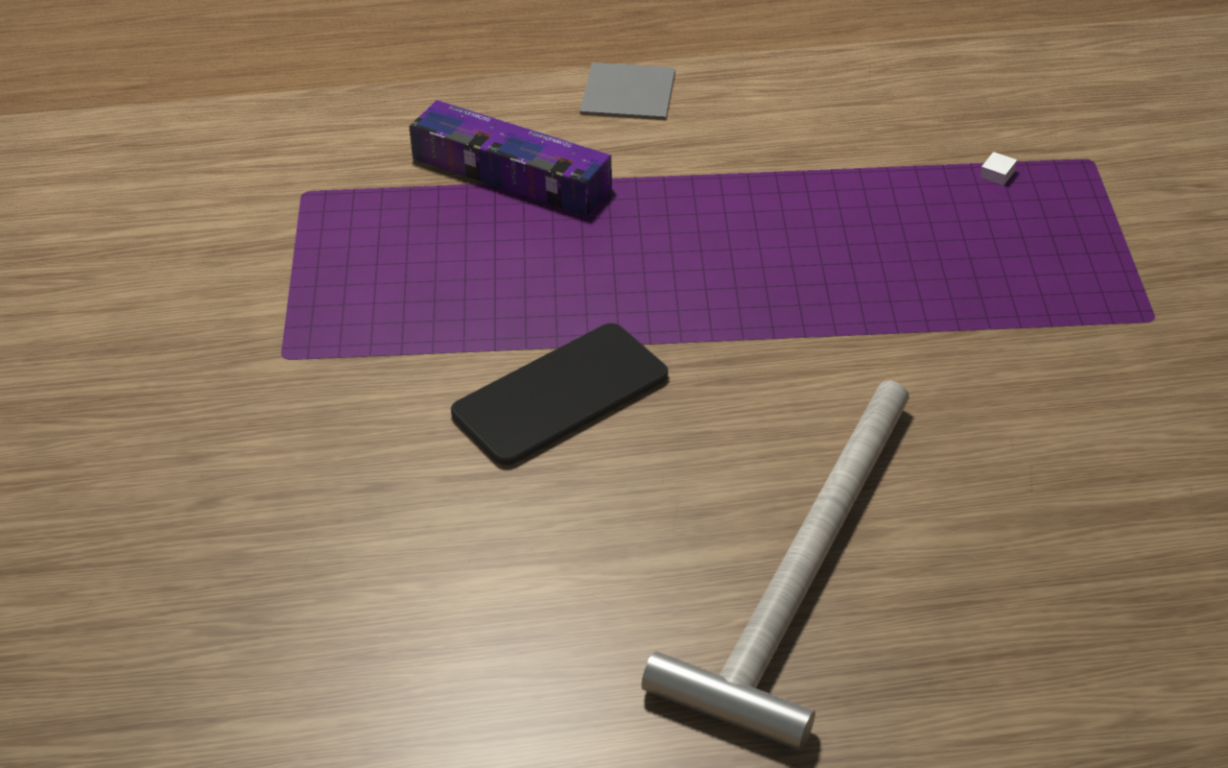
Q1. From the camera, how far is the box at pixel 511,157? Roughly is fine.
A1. About 1.5 meters.

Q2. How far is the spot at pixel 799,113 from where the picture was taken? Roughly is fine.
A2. About 1.7 meters.

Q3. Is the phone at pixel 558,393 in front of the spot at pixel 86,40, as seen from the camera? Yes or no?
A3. Yes.

